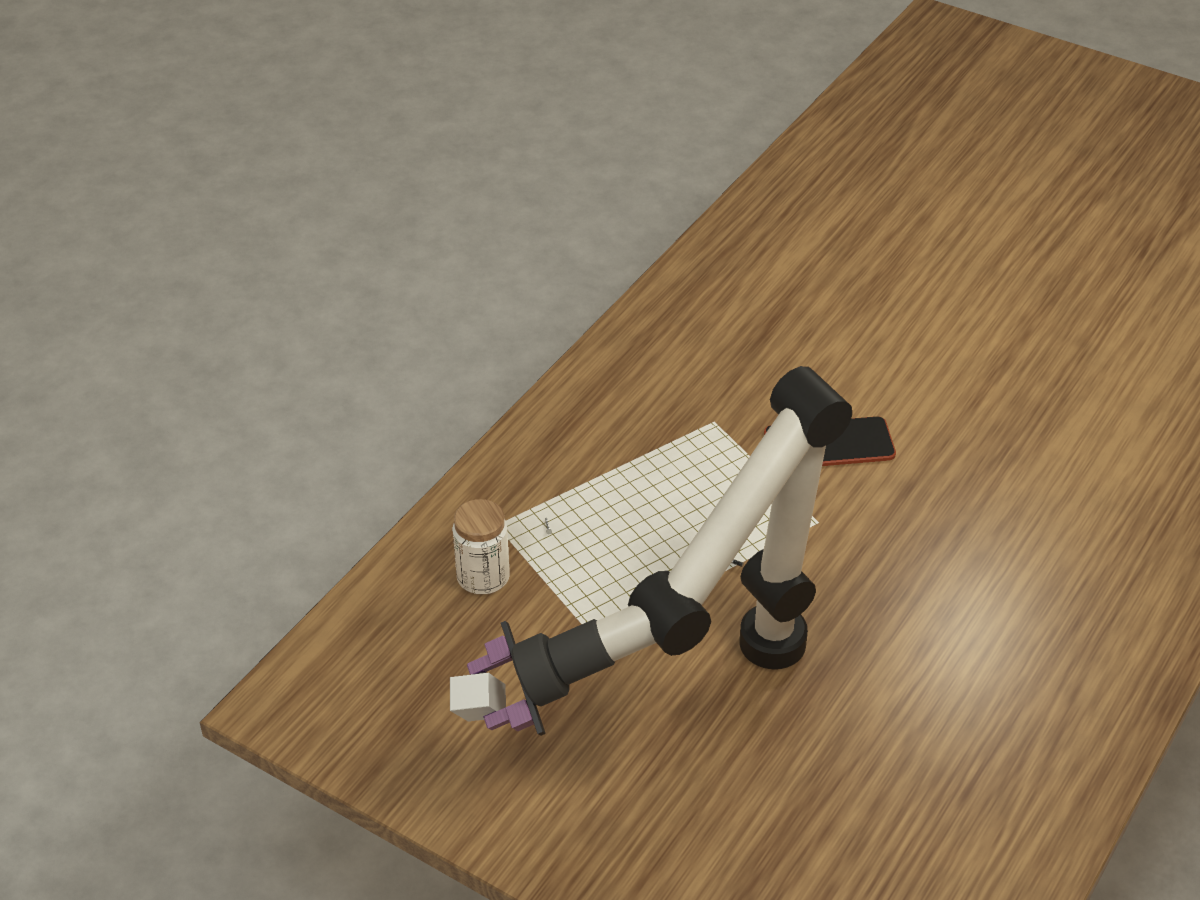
The estimated distance from the jar at pixel x=481, y=546 to the block at pixel x=476, y=695 is 0.3 meters.
Compared with the jar at pixel x=481, y=546, point x=1145, y=816 is farther from the lens by 0.6 meters.
The segment joining point x=405, y=420 and point x=859, y=334 has a length of 1.0 meters.
Point x=1145, y=816 lies at a distance from point x=844, y=433 of about 0.8 meters.
Point x=859, y=334 appears at a camera distance of 2.6 meters.
From the viewpoint, point x=405, y=420 is farther than point x=264, y=687 by approximately 1.2 meters.
In camera coordinates, the block at pixel x=476, y=695 has a depth of 1.9 meters.
Between point x=747, y=651 and point x=264, y=687, the distance is 0.5 meters.
